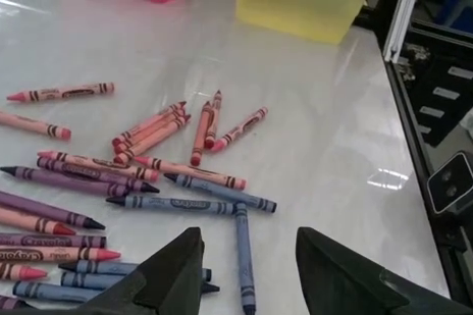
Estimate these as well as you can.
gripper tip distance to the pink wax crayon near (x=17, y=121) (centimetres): 25
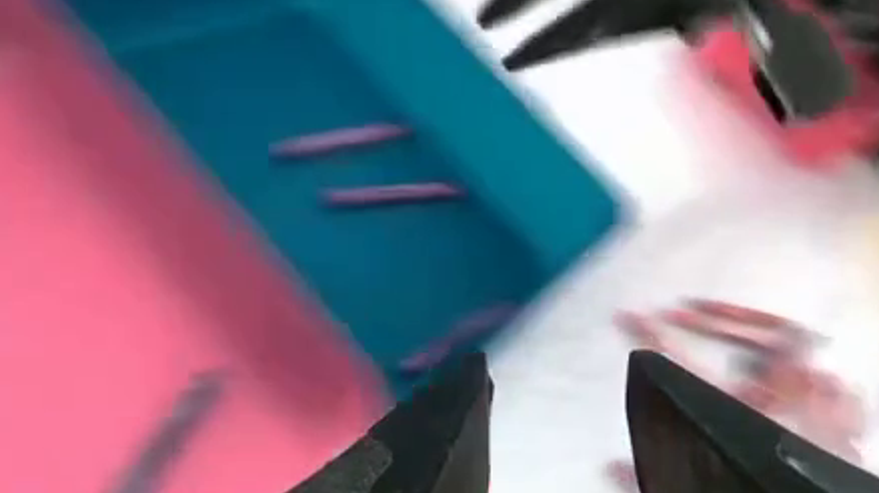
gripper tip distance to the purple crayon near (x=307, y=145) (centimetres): 28
